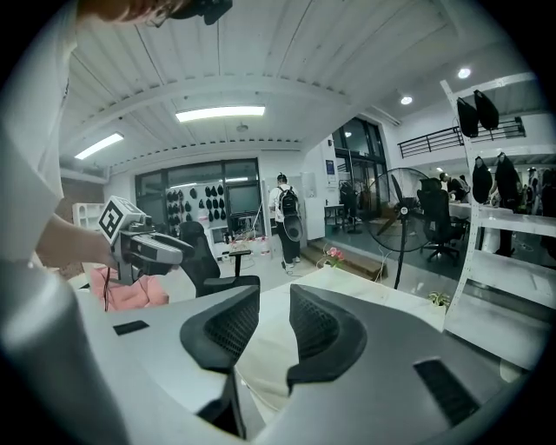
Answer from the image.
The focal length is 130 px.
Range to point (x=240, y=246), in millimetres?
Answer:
Around 2827 mm.
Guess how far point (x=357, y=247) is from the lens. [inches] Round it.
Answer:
90 in from the camera.
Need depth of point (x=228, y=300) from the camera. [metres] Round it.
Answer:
The depth is 0.07 m.
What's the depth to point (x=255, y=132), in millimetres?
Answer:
It's about 2523 mm away.
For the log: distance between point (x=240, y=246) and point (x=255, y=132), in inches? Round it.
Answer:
99 in or so.
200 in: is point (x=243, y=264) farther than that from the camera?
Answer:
no
